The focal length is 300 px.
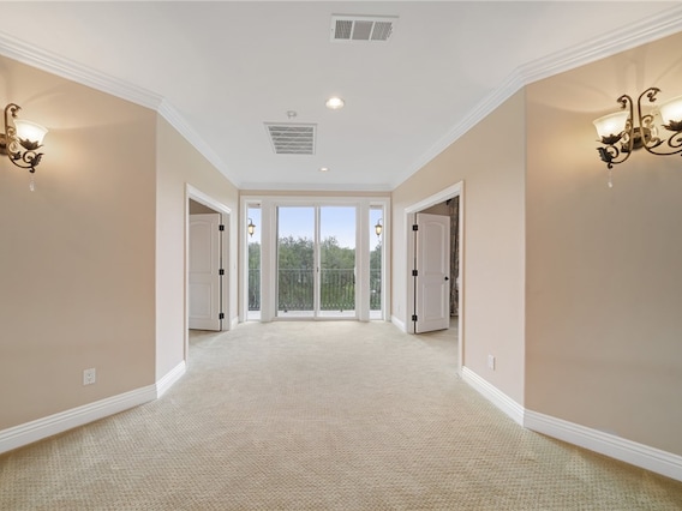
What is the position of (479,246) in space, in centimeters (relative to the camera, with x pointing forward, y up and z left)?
(289, 9, -130)

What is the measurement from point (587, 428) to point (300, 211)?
4851 millimetres

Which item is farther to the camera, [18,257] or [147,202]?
[147,202]

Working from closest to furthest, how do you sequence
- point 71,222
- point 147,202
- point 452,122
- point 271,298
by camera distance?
point 71,222 < point 147,202 < point 452,122 < point 271,298

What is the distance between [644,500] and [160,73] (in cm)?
412

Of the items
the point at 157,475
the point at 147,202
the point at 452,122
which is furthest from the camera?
the point at 452,122

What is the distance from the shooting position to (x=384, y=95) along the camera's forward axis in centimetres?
257

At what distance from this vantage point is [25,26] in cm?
172

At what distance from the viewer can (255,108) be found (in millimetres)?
2754

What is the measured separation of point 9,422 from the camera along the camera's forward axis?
1844mm

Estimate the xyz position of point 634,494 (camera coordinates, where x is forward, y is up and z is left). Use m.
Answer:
(1.74, -1.33, -1.62)

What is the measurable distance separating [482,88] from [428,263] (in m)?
2.99

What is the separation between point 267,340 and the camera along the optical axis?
14.5 ft

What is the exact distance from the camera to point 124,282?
2.36m

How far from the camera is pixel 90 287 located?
2.19m

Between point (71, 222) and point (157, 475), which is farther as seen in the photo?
point (71, 222)

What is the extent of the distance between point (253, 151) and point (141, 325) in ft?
8.25

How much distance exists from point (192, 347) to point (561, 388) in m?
4.06

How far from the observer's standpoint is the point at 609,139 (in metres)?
1.94

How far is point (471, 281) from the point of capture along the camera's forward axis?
3.01 meters

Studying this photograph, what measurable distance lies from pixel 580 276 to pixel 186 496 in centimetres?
282

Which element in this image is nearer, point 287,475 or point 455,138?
point 287,475

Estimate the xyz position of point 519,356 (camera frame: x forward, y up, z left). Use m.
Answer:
(2.38, -0.79, -1.37)
